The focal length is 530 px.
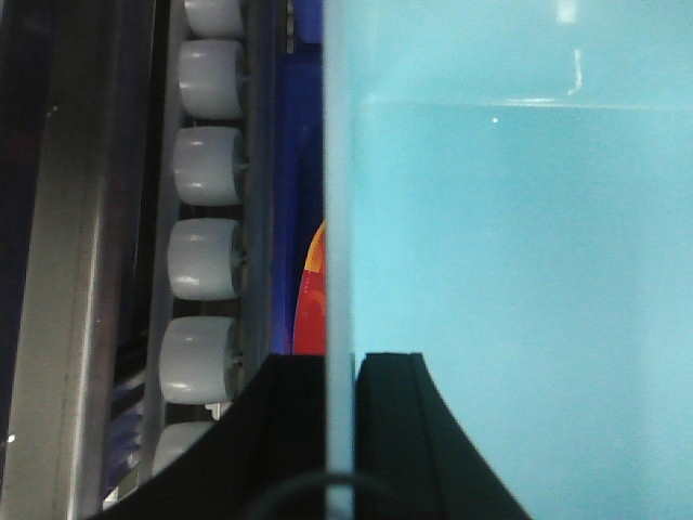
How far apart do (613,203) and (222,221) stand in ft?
0.485

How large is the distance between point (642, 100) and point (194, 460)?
0.200m

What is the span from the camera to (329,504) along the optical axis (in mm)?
69

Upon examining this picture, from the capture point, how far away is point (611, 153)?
0.199m

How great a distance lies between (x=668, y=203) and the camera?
19.6 cm

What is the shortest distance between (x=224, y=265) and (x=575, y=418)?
0.140m

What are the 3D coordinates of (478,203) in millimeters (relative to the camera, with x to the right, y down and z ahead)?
(53, -12, 197)

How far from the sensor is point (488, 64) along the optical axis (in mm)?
187

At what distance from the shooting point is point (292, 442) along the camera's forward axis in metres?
0.080

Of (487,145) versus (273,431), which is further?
(487,145)

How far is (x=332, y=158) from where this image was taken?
11.2 centimetres

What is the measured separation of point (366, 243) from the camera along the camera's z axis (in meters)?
0.196

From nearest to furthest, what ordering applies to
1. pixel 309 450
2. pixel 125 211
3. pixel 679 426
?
pixel 309 450 < pixel 679 426 < pixel 125 211

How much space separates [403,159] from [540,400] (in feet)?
0.325

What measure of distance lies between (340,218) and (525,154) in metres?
0.120

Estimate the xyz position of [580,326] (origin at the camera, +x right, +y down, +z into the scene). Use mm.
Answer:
(88, 32, 192)

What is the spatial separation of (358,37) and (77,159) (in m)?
0.134

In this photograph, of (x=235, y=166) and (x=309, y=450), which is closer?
(x=309, y=450)

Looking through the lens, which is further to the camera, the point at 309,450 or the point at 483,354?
the point at 483,354

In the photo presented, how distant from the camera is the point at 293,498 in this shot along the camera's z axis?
0.070 metres

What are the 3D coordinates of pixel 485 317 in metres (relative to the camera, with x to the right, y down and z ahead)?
(0.054, 0.029, 0.192)

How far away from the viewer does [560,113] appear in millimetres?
201

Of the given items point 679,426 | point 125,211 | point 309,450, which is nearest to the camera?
point 309,450
